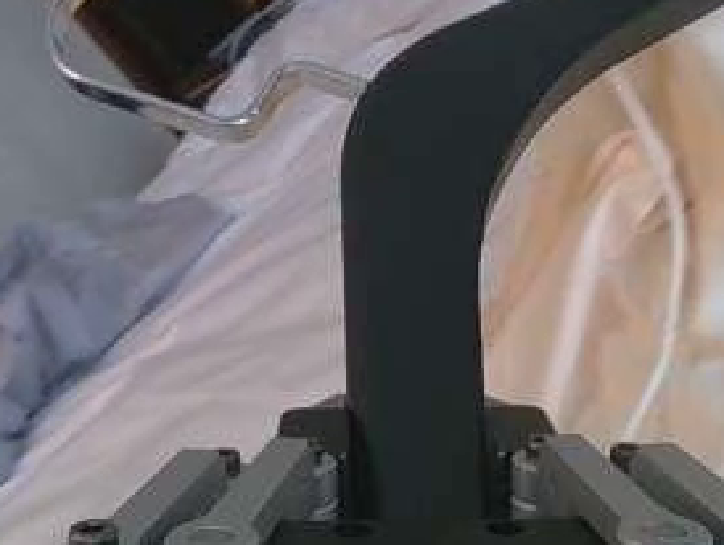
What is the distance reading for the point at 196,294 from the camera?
34.18 inches

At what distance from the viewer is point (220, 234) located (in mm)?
1006

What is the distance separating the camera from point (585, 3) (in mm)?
208

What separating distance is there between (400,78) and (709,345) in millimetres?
213

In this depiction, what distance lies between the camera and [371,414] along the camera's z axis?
194mm

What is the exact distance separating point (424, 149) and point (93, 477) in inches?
21.50

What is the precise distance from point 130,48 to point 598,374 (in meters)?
3.509

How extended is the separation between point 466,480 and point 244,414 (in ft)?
1.354

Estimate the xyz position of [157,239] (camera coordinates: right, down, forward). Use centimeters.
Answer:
(-20.2, -3.3, 102.7)

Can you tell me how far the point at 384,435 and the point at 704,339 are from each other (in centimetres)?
21.4

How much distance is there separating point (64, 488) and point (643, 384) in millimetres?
470

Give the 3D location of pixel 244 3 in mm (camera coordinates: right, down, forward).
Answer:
(-309, -706, 2692)

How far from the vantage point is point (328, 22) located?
54.90 inches

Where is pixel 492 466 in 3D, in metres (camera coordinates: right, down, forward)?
(0.024, 0.036, 0.195)

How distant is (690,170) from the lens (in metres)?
0.419

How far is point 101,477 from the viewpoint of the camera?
67.5 centimetres

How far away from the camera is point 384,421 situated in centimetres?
19.3

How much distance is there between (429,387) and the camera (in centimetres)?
19.6
